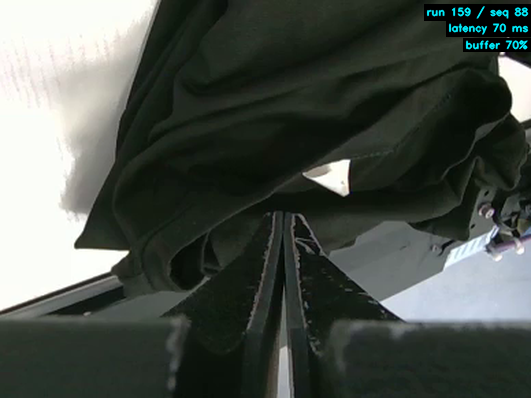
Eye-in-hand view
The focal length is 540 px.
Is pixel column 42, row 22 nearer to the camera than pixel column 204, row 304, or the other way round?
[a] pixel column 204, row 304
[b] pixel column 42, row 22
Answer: a
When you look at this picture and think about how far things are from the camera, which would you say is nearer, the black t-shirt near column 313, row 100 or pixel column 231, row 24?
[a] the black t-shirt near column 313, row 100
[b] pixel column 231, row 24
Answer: b
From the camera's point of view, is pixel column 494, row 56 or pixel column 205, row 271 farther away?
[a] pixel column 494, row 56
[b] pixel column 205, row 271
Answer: a
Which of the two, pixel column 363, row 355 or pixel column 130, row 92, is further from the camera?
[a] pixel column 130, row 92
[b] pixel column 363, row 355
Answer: a
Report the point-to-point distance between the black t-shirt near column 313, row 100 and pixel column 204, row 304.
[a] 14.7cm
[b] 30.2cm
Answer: a
